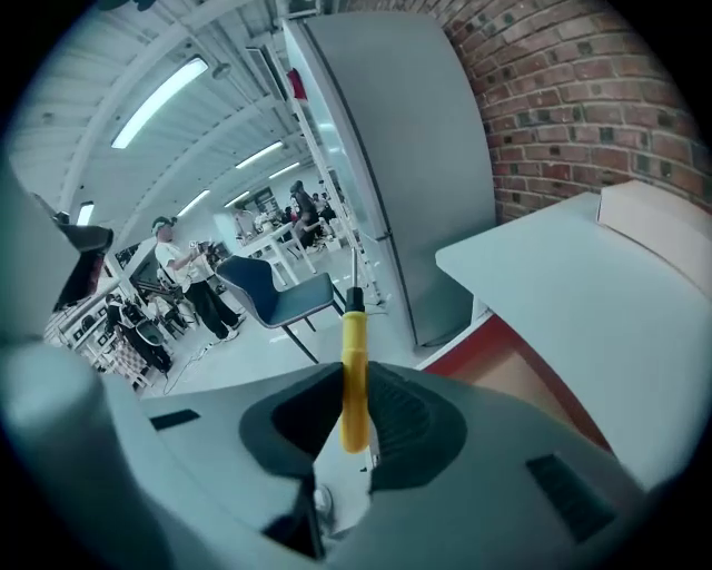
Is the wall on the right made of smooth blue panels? No, the wall on the right is made of reddish-brown bricks.
Compare the depth of the yellow-handled screwdriver at column 353, row 373 and pixel column 488, row 210. Which is farther? Answer in JSON. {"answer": "pixel column 488, row 210"}
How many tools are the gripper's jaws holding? The jaws are holding one tool.
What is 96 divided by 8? 96 divided by 8 is 12.
am i right that pixel column 396, row 198 is further from camera than pixel column 356, row 363
Answer in JSON. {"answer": true}
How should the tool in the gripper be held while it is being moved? Keep a firm grip on its handle and point the metal tip away from people.
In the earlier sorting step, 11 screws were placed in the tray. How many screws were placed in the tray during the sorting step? In the sorting step, 11 screws were placed in the tray.
How far apart are pixel column 490, row 346 and the yellow-handled screwdriver at column 353, row 373 in real space, point to point? (in centimeters) Answer in JSON. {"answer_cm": 33.4}
Which has the larger depth value, pixel column 372, row 200 or pixel column 215, row 170? Answer in JSON. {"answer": "pixel column 215, row 170"}
